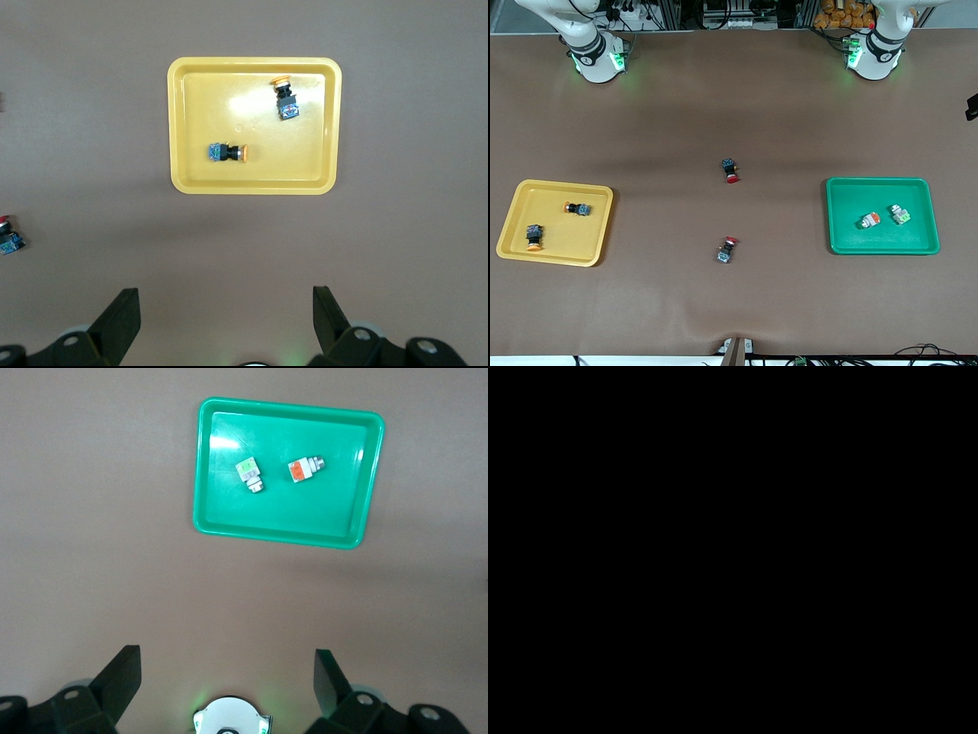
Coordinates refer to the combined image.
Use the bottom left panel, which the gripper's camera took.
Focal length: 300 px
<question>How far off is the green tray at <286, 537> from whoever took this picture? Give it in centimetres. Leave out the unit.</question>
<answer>59.1</answer>
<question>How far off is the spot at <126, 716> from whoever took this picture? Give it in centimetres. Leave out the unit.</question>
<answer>75.7</answer>
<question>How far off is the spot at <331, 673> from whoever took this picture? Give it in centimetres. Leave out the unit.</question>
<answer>12.6</answer>
